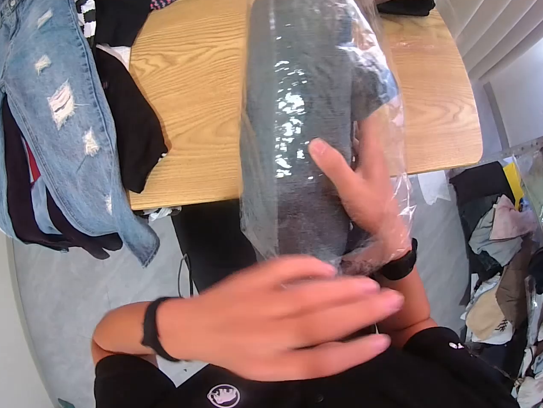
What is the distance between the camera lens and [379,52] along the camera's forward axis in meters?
0.17

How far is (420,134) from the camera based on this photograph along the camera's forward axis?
372 mm

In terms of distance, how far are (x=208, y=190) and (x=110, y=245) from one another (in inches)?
12.71

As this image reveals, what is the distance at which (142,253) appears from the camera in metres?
0.51

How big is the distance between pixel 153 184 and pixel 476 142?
58.1 cm

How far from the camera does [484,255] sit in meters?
0.86

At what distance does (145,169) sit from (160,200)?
0.182 ft

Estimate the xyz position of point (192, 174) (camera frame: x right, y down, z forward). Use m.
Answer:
(-0.125, -0.045, 0.399)

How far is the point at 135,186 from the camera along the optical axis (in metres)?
0.39

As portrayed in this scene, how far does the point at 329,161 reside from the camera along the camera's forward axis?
0.726 ft

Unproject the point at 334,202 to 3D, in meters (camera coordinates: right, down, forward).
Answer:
(0.061, -0.001, 0.247)

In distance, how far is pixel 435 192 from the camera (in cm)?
107.2

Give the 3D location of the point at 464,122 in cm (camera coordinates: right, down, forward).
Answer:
(35.6, -13.8, 36.4)

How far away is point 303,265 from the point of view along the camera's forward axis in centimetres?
16.4

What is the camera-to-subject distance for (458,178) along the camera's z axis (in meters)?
0.95
